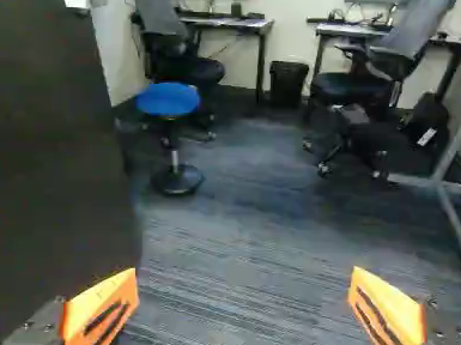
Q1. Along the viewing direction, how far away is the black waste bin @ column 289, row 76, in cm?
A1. 277.6 centimeters or so.

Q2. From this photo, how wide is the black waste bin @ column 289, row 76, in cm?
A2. Maybe 31.2 centimeters.

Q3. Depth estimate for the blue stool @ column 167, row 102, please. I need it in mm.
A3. Approximately 1399 millimeters.

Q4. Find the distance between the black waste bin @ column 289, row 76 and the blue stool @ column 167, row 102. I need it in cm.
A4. ~180.0 centimeters

